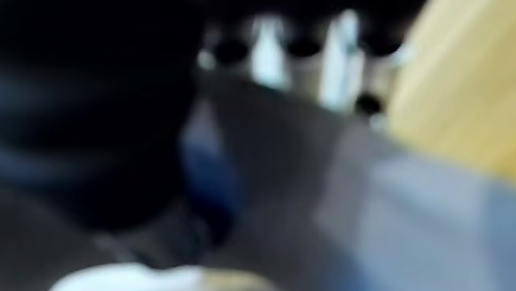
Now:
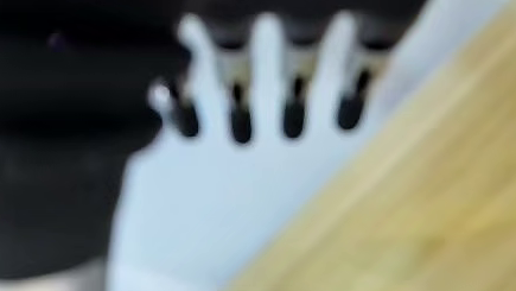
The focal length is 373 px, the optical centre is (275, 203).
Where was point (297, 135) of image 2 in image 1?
moved
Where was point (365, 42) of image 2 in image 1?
on the gripper
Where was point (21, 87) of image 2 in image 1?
on the gripper
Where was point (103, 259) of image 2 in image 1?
on the gripper
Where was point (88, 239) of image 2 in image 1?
on the gripper
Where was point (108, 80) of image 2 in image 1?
on the gripper
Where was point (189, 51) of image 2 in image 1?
on the gripper
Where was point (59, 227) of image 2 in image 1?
on the gripper
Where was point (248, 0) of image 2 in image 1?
on the gripper
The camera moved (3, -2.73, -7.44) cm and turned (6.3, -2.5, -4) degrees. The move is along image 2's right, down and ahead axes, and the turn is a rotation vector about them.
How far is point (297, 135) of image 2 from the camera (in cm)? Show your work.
Same point in image 1: it moved, so can't triangulate
Depth ≈ 13.9 cm
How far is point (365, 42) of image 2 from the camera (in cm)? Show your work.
Same point in image 1: it moves with the camera, so can't triangulate
Depth ≈ 9.3 cm
